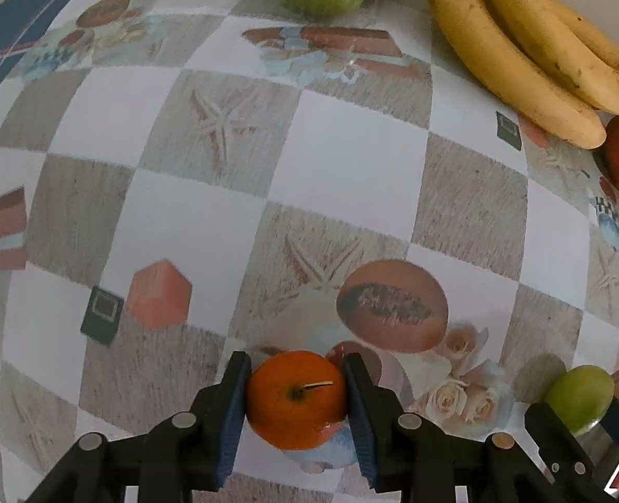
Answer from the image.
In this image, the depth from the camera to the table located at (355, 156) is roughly 5.3 inches.
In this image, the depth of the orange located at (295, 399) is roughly 3.5 inches.
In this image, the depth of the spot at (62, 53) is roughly 5.5 inches.
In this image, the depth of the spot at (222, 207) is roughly 4.9 inches.
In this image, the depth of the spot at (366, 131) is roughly 5.5 inches.
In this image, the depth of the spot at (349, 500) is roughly 4.2 inches.
